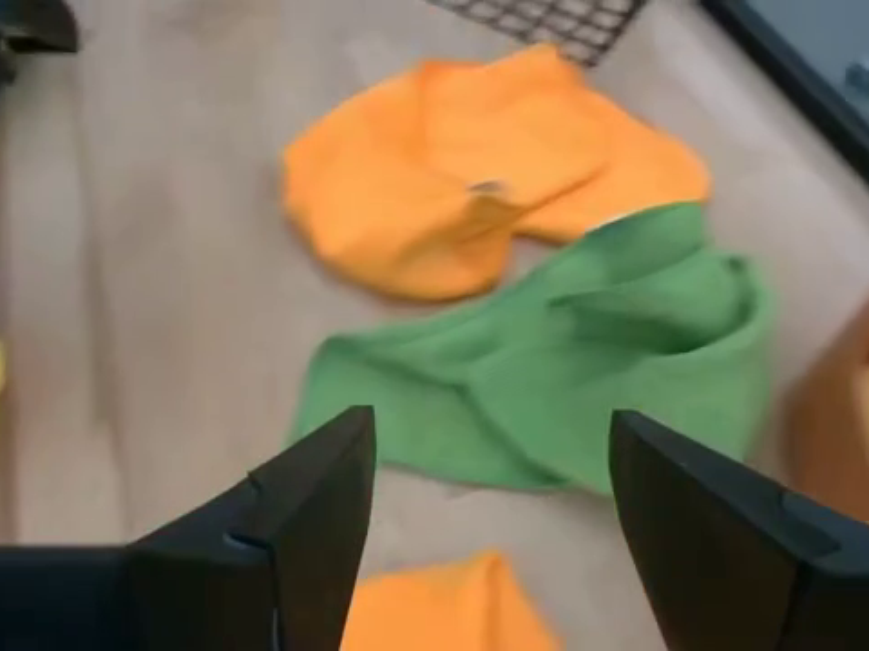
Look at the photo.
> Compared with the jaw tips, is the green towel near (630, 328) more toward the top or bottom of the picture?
The green towel near (630, 328) is closer to the top edge than the jaw tips.
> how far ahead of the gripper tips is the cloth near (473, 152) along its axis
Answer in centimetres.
29.0 centimetres along the approach axis.
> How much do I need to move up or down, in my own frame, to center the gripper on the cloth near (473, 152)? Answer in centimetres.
Just 2.9 centimetres up.
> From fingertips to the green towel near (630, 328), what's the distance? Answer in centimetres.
Around 16.9 centimetres to the green towel near (630, 328).
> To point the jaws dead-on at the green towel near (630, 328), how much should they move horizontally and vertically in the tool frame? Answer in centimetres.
Move 7.2 centimetres right and 3.6 centimetres down.
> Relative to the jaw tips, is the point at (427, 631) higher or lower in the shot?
In the shot, the point at (427, 631) appears lower than the jaw tips.
